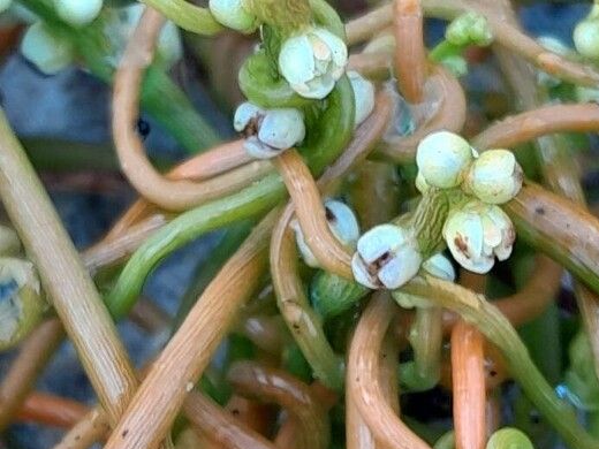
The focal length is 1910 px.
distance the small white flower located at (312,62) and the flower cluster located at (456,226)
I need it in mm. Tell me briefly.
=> Straight line: 7 mm.
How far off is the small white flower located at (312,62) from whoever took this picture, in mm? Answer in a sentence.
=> It's roughly 59 mm from the lens.
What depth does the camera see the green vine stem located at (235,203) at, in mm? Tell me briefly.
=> 66 mm, roughly.
